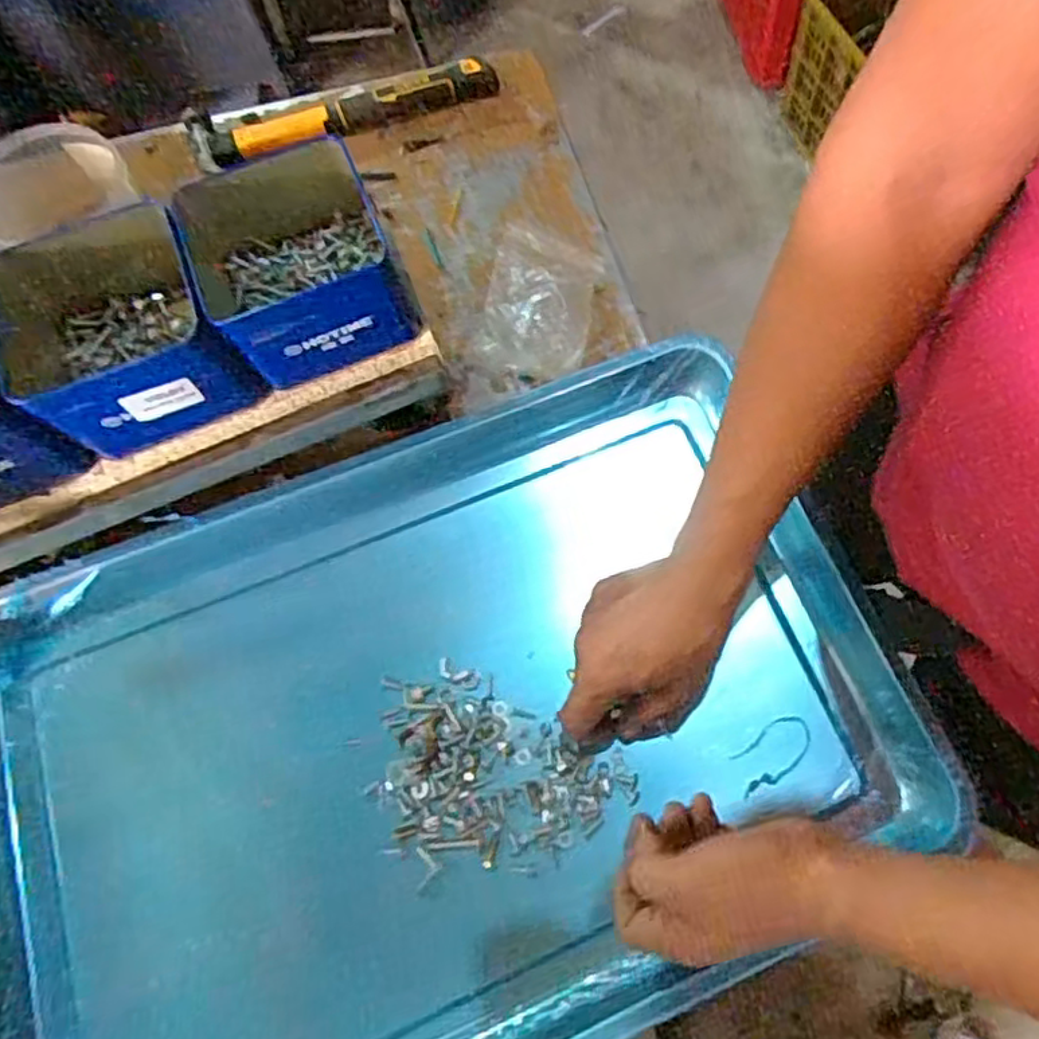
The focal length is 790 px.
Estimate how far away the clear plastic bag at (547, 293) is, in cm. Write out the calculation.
Opposite edges: (554, 234), (518, 383)
Real size ≈ 12.7 cm
Apparent size = √((554 − 518)² + (383 − 234)²) = 153 px
Distance from the camera = focal length × real size / apparent size = 790 × 12.7 / 153 = 65.6 cm
